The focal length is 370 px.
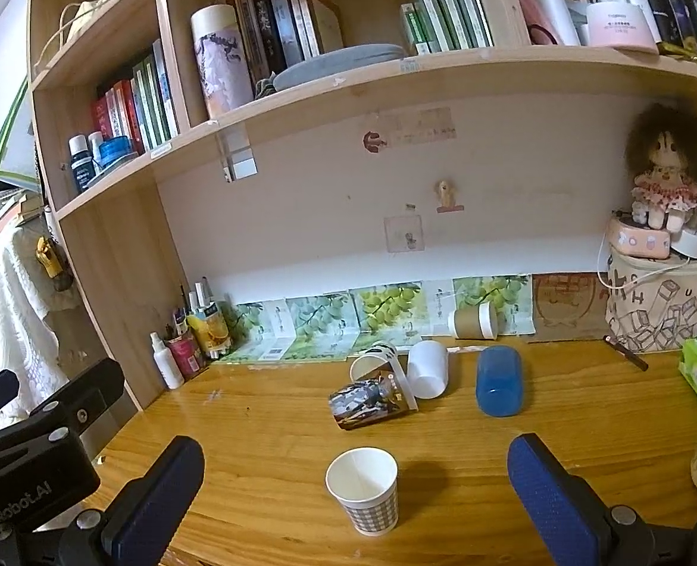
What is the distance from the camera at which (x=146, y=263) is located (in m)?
0.74

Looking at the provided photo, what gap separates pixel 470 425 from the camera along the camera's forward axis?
1.480 ft

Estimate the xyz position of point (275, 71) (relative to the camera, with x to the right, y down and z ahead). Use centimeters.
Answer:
(-10.8, -31.8, 47.5)

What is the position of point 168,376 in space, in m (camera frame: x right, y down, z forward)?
(-0.400, 0.196, 0.725)

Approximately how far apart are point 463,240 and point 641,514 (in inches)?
20.95

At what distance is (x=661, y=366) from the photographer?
429 mm

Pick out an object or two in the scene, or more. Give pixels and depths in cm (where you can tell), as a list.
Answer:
- printed cup [368, 400]: 47.6 cm
- checked cup [363, 490]

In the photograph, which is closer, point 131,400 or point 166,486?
point 166,486

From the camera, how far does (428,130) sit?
0.60m

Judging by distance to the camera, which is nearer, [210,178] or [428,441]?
[428,441]

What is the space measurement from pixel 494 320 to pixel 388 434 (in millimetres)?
292

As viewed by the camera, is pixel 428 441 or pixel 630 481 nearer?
pixel 630 481

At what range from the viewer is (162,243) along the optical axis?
2.613 feet

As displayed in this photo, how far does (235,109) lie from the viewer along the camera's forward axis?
365 millimetres

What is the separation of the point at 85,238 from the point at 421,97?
67.7cm

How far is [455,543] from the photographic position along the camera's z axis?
11.50 inches

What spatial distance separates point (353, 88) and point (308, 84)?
0.152ft

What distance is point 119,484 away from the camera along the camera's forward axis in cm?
46.0
